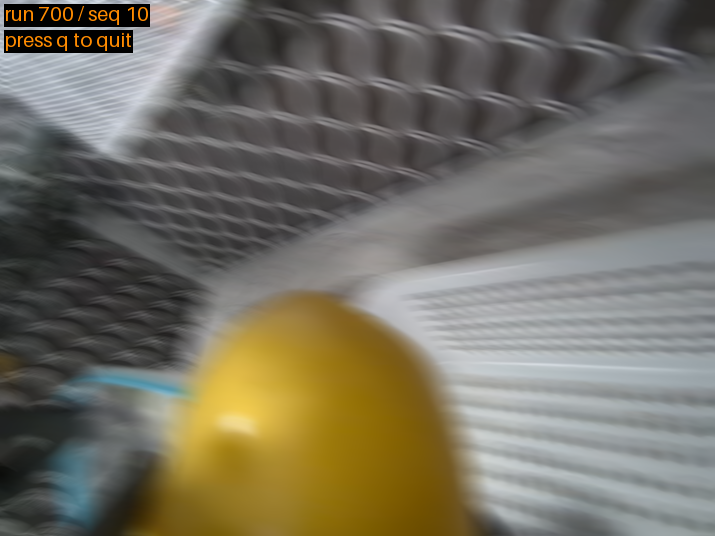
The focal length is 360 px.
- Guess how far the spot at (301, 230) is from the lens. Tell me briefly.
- Its depth is about 64.0cm.
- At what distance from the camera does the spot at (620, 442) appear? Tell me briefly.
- About 27.1cm from the camera.
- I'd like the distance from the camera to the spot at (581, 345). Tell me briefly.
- Somewhere near 28.4cm.
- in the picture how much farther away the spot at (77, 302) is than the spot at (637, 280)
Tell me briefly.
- Around 35.3cm, I think.
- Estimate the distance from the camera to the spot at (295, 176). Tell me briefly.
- Maybe 53.3cm.
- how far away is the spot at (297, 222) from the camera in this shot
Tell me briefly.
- About 62.7cm from the camera.
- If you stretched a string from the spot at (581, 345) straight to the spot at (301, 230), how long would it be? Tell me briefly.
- About 45.4cm.
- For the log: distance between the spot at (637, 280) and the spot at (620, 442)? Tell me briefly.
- They're about 10.9cm apart.
